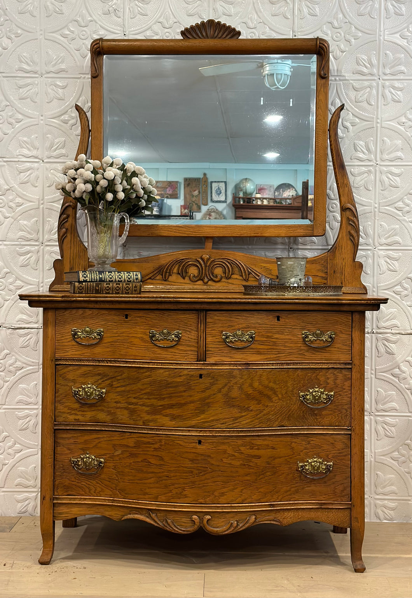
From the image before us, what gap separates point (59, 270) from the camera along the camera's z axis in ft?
7.14

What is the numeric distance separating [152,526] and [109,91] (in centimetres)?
203

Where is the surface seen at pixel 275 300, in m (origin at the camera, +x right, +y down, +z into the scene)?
(0.25, 0.00, 1.68)

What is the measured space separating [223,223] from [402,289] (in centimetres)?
93

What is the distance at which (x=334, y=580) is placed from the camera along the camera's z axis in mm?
1767

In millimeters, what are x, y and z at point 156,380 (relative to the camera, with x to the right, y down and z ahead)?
(-179, 295, 1720)

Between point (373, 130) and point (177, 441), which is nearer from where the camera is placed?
point (177, 441)

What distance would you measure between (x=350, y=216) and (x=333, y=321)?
0.66m

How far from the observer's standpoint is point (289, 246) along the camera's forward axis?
2.30 m

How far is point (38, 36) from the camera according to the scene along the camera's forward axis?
7.54 ft

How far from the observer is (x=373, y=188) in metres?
2.27

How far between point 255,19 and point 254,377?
1.68 meters

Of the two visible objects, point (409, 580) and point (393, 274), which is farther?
point (393, 274)

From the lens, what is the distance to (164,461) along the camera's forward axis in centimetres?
172

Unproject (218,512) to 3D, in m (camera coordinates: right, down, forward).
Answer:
(0.05, 0.77, 1.71)

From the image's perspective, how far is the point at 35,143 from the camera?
2.32 metres

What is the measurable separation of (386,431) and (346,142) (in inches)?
55.0

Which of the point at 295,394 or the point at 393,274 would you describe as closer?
the point at 295,394

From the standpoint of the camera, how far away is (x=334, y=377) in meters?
1.73

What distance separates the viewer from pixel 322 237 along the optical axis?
7.48 feet

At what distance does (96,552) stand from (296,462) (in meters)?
0.93
